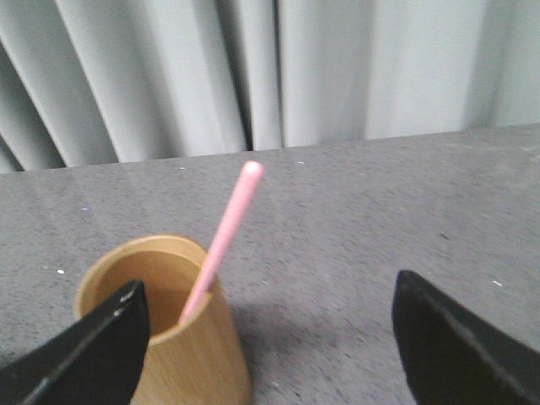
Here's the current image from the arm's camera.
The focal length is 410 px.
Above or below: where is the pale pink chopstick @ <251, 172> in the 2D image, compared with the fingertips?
above
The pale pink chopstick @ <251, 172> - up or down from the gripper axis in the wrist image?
up
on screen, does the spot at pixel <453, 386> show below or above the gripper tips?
below
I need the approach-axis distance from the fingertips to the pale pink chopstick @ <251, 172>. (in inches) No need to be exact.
3 inches
